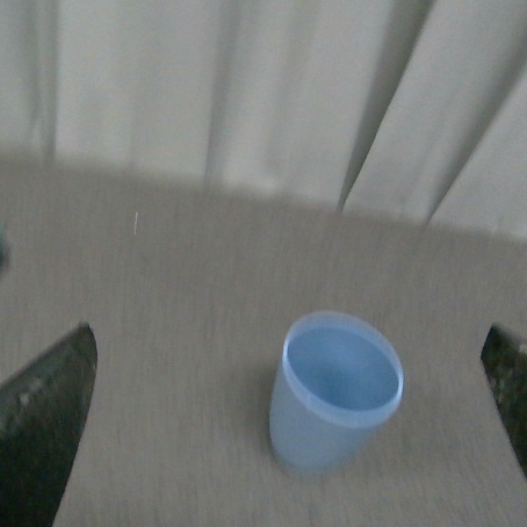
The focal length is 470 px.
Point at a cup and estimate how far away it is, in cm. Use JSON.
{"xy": [338, 388], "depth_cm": 35.4}
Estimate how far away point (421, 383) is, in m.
0.433
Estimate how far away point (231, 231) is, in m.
0.557
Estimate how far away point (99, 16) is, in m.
0.523
